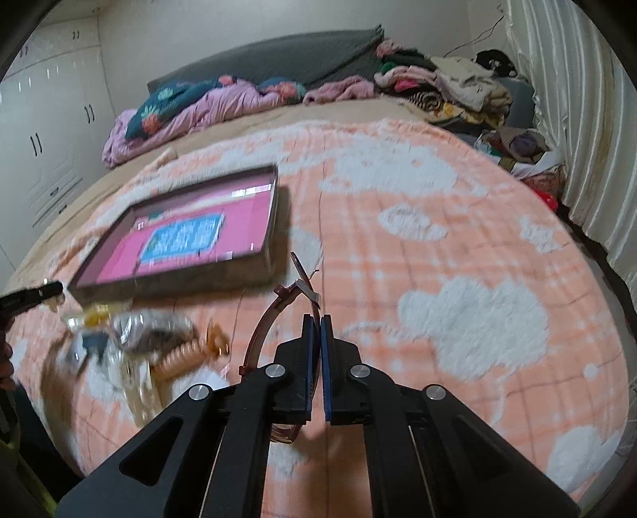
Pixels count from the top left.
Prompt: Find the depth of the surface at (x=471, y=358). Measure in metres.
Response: roughly 0.142 m

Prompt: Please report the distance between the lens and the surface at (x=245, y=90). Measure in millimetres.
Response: roughly 1200 mm

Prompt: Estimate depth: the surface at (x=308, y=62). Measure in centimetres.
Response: roughly 145.7 cm

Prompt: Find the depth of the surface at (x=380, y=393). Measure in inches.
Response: roughly 2.5 in

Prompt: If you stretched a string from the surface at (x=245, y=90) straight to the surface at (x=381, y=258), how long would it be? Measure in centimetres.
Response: roughly 153.0 cm

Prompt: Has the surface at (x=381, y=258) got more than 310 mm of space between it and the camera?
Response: no

